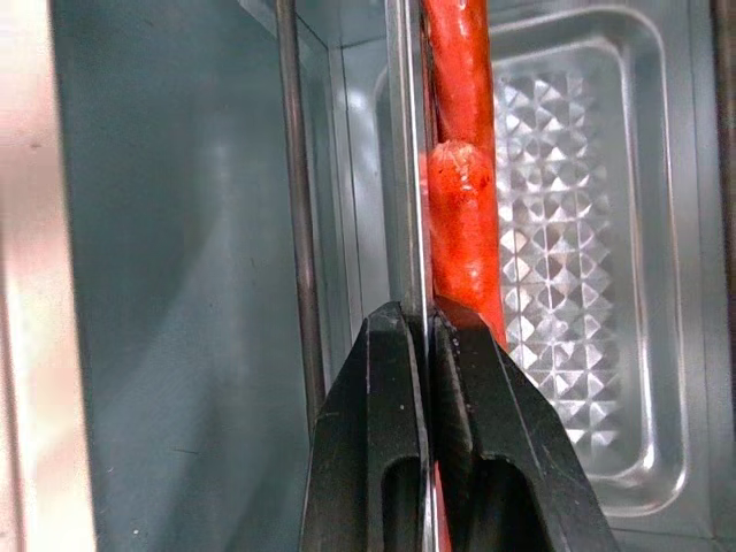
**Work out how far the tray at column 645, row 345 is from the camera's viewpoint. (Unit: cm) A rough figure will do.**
~23 cm.

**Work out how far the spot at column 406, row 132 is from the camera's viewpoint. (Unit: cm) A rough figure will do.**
~9 cm.

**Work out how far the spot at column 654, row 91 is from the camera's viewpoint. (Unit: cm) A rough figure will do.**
~22 cm.

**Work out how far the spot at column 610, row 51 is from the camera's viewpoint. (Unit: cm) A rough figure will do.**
~23 cm.

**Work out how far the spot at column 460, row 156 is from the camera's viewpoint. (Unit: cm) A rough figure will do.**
~9 cm.

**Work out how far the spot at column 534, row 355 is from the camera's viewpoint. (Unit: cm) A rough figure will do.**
~24 cm.

